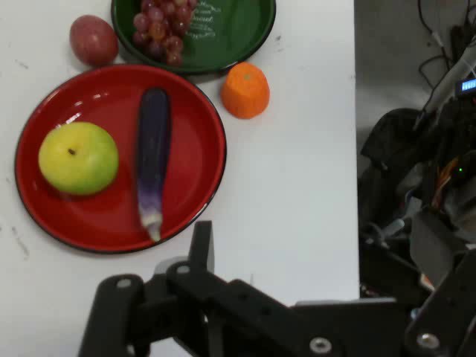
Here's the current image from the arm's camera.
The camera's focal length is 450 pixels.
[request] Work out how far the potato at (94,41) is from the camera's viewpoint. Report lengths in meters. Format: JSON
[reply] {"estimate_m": 0.564}
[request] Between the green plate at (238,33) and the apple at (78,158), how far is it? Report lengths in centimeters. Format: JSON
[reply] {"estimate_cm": 28.7}
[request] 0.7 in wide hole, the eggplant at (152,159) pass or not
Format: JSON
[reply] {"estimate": false}
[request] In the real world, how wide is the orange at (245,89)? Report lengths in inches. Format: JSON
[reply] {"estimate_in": 2.5}
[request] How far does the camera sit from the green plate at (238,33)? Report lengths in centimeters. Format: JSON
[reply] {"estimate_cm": 62.9}
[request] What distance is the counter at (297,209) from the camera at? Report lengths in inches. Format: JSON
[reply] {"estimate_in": 21.2}
